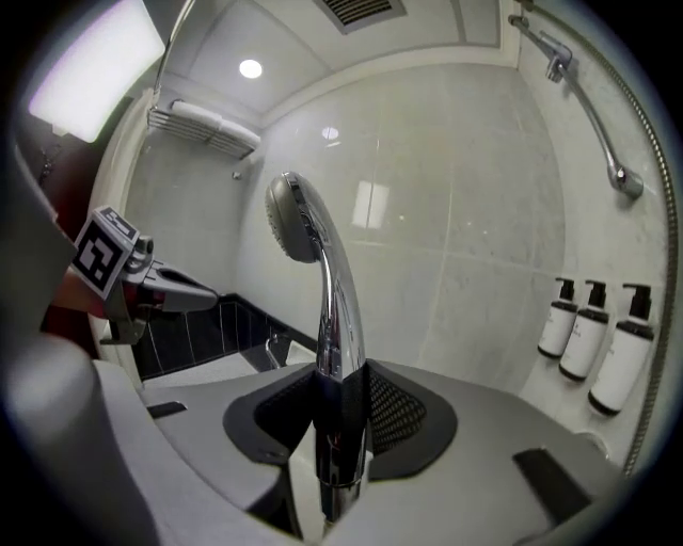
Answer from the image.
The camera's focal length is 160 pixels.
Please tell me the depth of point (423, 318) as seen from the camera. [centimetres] 41.2 cm
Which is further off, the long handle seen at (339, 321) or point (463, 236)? point (463, 236)
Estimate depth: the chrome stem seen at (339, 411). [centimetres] 8.1 cm
